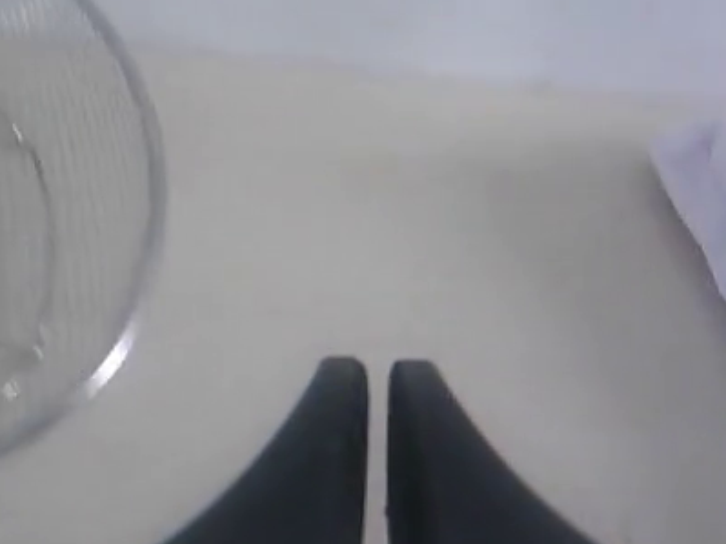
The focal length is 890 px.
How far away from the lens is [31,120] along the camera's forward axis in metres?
0.502

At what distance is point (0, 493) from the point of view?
373mm

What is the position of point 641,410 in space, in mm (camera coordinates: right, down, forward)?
(143, 71, 461)

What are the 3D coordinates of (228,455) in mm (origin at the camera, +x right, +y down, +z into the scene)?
(-59, 81, 405)

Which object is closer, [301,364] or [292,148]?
[301,364]

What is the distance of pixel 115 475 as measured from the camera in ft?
1.272

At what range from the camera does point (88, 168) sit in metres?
0.479

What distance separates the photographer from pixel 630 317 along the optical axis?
505 millimetres

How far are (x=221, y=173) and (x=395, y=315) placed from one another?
0.134 m

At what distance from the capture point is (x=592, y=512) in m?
0.416

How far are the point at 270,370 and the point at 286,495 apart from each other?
35.4 centimetres

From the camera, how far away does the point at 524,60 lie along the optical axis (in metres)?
0.612

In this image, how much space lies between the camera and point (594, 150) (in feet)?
2.014

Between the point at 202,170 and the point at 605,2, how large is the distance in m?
0.285

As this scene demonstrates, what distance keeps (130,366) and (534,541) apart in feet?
1.206

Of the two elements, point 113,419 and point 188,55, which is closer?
point 113,419
